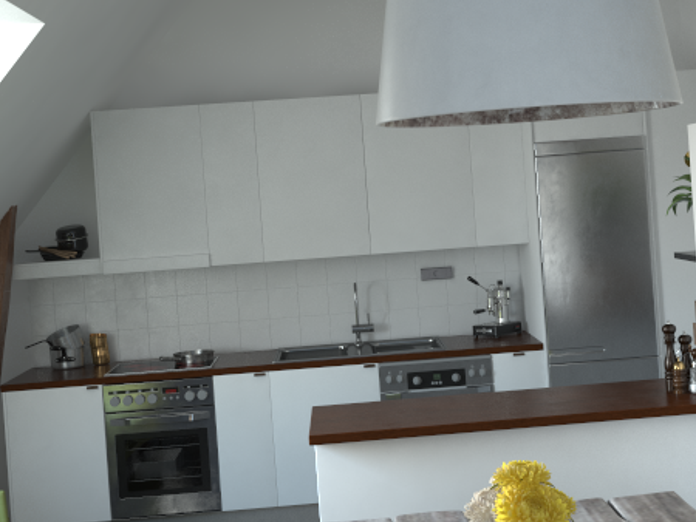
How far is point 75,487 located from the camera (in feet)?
24.6

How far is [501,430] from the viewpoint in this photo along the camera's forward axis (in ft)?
17.1

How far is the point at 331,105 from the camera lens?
7.70 m

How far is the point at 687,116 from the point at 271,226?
2390 millimetres

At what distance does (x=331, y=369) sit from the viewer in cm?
748

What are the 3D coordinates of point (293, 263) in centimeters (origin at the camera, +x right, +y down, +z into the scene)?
(-32, 1, 820)

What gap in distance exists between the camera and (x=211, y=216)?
772 cm

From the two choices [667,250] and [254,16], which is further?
[254,16]

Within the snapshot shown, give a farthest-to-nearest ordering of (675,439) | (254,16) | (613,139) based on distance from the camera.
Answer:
(254,16) → (613,139) → (675,439)

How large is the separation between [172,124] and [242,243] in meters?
0.77

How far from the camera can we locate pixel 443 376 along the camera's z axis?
24.5 ft

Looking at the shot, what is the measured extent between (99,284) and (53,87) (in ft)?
6.25

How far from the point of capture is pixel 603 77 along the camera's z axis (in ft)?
9.12

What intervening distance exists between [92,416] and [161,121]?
5.43ft

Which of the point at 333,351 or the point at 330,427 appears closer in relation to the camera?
the point at 330,427

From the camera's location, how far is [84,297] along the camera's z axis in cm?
819

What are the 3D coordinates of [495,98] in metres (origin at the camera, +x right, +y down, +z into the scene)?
(0.30, -0.33, 2.77)

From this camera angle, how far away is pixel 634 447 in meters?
5.21

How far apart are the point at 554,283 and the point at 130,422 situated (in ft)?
7.84

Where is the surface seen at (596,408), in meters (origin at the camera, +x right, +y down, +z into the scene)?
(0.95, 0.57, 5.24)

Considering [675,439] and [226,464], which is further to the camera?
[226,464]

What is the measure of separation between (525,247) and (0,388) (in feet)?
9.85

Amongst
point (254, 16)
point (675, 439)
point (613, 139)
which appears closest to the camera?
point (675, 439)
